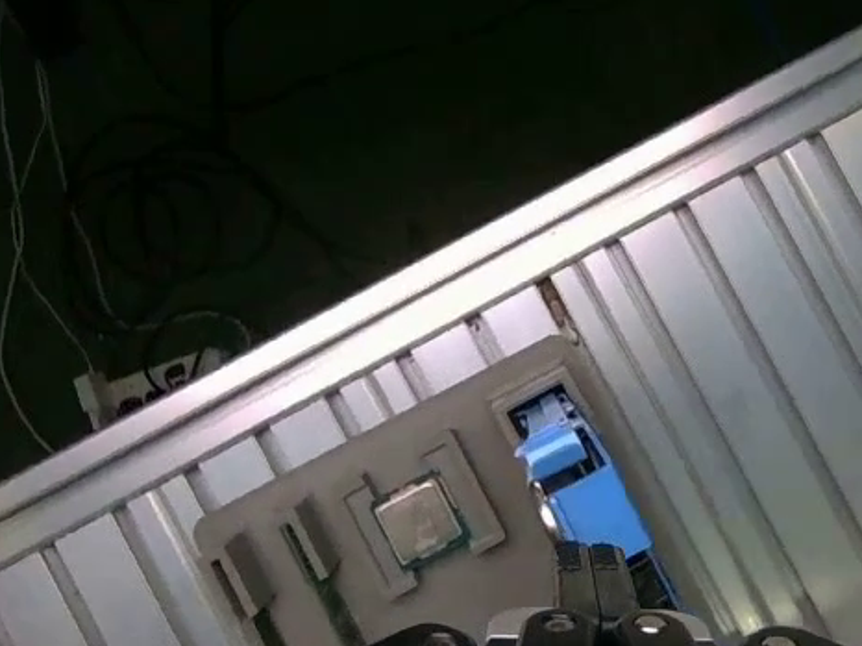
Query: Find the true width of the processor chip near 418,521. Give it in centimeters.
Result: About 3.3 cm.
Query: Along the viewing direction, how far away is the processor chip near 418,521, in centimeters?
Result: About 34.4 cm.
